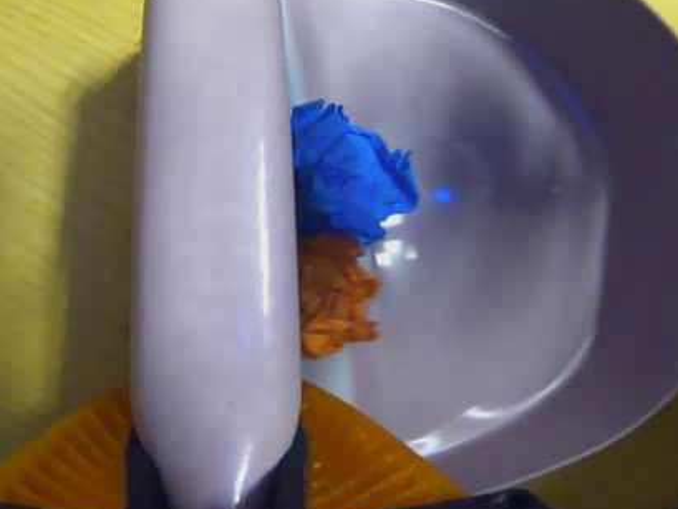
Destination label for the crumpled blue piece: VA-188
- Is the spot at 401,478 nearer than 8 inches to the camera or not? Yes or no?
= yes
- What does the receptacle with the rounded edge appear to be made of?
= Smooth, shiny plastic
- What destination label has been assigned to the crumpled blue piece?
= The assigned destination label is VA-188.
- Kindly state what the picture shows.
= The picture shows a gripper at a long, pale lilac object beside a rounded receptacle of similar colour, with two crumpled pieces, one blue and one orange, between them.
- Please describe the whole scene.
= A long, smooth, pale lilac object extends from the top of the image to the bottom, where it meets orange ribbed gripper fingers. To its right, a crumpled blue piece and a crumpled orange piece lie at a shiny, pale lilac receptacle with a rounded edge. A yellowish surface with a wood-like grain is visible beneath.
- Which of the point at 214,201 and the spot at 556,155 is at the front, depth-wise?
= point at 214,201
